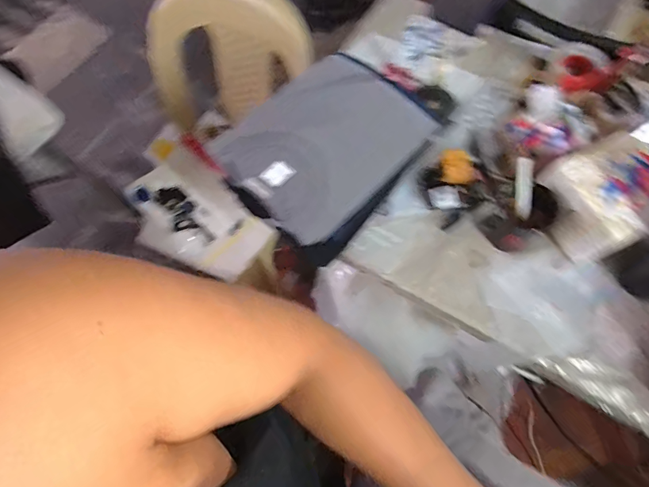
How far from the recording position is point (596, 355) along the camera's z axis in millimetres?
595

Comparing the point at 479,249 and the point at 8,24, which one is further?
the point at 8,24

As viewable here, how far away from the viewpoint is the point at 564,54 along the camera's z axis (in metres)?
0.736

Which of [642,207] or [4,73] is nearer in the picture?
[642,207]

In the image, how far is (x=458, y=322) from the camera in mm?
645

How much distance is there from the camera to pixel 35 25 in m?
2.147

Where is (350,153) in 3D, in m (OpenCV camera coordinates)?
(0.040, -0.134, 0.574)

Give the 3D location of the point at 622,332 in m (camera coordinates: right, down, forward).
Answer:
(0.455, 0.136, 0.579)

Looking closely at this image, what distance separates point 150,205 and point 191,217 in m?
0.128

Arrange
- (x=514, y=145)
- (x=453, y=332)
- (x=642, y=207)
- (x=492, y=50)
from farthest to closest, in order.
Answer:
(x=453, y=332) → (x=492, y=50) → (x=514, y=145) → (x=642, y=207)

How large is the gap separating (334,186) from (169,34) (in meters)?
0.733

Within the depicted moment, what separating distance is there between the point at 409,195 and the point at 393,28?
0.452m

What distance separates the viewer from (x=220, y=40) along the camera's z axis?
99.2 centimetres

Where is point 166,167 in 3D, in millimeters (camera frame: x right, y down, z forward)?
(-465, -227, 1154)

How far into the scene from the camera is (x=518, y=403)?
4.068ft

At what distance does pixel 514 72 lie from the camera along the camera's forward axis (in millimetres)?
810

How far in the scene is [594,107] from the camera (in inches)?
28.03

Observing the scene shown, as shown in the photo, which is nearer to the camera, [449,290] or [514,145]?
[449,290]

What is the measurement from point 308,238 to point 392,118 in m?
0.241

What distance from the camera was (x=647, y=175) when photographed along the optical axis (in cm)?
57.5

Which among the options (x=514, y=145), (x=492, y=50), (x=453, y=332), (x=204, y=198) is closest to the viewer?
(x=514, y=145)

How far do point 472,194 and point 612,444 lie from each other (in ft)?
3.592

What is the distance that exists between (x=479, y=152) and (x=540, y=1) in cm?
61.7
